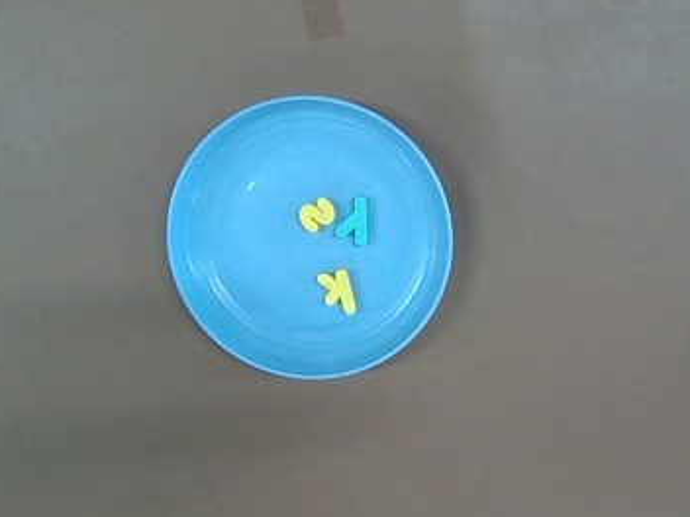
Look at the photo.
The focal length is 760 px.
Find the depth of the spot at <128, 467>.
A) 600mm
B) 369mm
A
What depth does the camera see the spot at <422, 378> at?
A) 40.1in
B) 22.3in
B
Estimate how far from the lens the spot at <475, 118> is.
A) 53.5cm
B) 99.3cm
A
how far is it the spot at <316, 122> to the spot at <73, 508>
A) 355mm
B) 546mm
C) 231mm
A
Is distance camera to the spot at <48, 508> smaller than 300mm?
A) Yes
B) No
B
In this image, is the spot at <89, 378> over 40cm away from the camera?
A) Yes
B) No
A
